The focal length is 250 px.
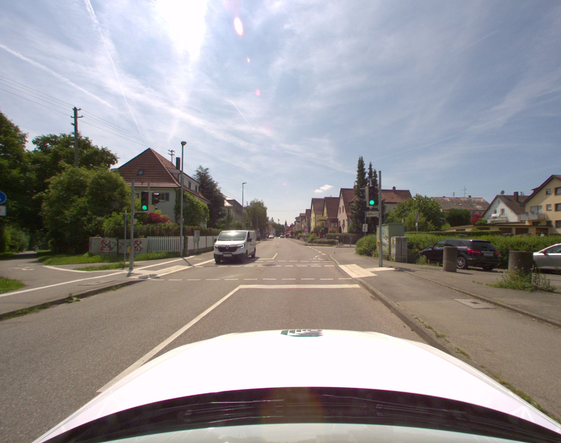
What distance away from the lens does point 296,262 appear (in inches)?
589

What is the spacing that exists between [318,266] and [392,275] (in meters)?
4.86

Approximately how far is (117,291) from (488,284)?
35.9 feet

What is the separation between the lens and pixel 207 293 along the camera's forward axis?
7199 mm

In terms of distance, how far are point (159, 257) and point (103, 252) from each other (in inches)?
162

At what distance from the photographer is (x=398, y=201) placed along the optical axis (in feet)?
137

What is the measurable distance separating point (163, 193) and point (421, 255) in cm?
2914

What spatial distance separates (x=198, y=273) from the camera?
456 inches

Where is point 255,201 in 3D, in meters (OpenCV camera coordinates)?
(-6.97, -5.75, 75.02)

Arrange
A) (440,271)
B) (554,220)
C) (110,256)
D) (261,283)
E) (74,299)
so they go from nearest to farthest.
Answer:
(74,299)
(261,283)
(440,271)
(110,256)
(554,220)

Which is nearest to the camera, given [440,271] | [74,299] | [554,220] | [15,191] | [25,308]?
[25,308]

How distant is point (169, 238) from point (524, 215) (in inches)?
2234

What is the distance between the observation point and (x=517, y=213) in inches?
1943

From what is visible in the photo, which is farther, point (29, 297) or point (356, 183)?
point (356, 183)

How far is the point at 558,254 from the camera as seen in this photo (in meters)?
10.3

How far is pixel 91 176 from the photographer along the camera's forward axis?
80.4ft

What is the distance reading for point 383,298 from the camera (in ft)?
18.2

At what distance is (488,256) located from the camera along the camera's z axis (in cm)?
1103

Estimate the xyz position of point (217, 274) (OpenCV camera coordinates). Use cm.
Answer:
(-271, 229, 1117)

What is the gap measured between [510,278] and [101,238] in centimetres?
2566

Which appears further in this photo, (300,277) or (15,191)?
(15,191)

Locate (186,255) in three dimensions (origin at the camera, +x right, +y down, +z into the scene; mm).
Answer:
(-6635, 2449, 18575)

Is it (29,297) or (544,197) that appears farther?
(544,197)
